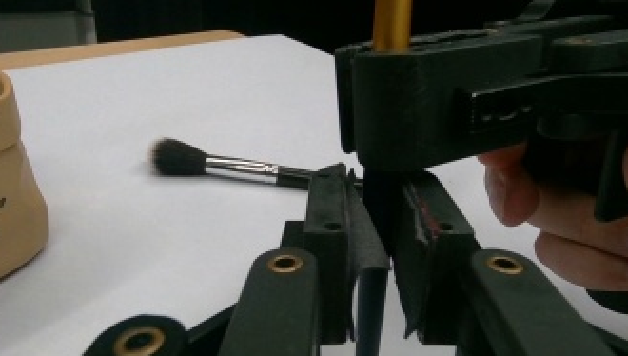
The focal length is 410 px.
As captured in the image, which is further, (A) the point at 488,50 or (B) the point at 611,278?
(B) the point at 611,278

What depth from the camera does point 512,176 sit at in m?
0.124

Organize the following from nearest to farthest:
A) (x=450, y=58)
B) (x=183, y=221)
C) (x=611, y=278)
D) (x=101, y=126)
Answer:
1. (x=450, y=58)
2. (x=611, y=278)
3. (x=183, y=221)
4. (x=101, y=126)

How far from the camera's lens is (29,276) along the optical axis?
0.183 metres

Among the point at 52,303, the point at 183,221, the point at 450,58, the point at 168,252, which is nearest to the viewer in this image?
the point at 450,58

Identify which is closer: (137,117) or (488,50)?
(488,50)

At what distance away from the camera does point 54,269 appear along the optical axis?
189mm

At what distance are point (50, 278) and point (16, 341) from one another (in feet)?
0.104

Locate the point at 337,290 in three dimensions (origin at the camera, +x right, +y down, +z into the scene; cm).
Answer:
(0.4, 2.0, 7.2)

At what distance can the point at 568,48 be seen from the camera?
8.5 cm

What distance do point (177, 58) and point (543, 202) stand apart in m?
0.399

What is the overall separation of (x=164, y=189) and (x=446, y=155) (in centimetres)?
20.4

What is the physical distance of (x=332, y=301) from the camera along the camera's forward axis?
0.240 feet

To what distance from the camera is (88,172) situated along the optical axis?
0.832 ft

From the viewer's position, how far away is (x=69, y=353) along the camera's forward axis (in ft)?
0.516

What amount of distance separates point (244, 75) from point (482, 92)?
0.380m

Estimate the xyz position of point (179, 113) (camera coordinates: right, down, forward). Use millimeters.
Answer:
(-108, -52, 339)

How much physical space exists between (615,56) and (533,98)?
0.019 m

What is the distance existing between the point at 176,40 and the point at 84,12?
3.964ft

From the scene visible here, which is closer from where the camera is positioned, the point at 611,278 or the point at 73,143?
the point at 611,278

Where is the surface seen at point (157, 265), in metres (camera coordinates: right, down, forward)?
(-0.075, 0.042, 0.200)

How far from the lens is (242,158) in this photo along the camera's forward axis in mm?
269

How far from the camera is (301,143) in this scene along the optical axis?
0.328 metres
